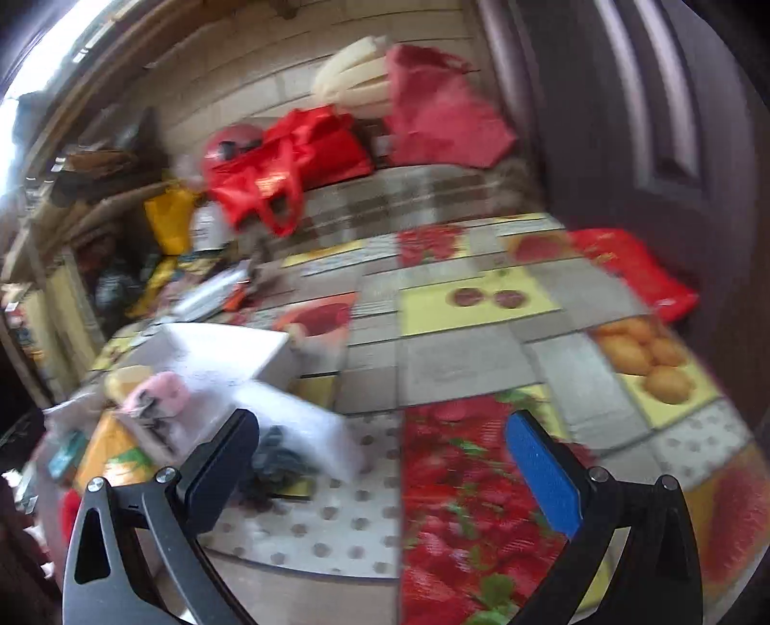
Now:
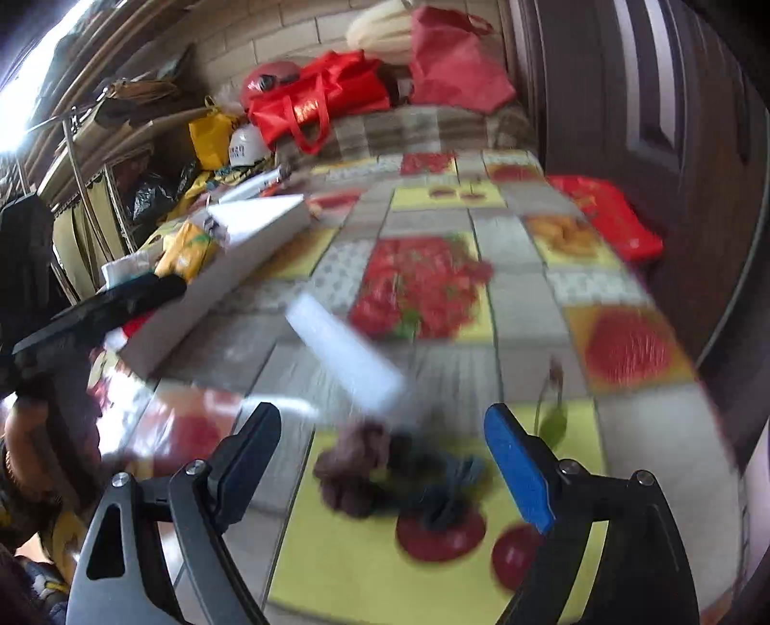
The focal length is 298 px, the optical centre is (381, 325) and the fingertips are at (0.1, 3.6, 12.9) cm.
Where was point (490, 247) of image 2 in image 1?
[576, 406]
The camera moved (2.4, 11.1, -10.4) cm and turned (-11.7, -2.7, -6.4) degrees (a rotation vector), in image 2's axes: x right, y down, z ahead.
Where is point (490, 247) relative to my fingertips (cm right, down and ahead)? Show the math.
In image 1: (576, 406)
Lens distortion: too large to triangulate
Estimated depth ~ 26.6 cm
Right of the camera ~ 10.5 cm
Down from the camera ~ -7.5 cm
From the fingertips = (right, down, depth) - fingertips = (10.5, -7.5, 26.6) - (0.1, 3.6, 12.9) = (10.4, -11.1, 13.7) cm
Between the fingers? no
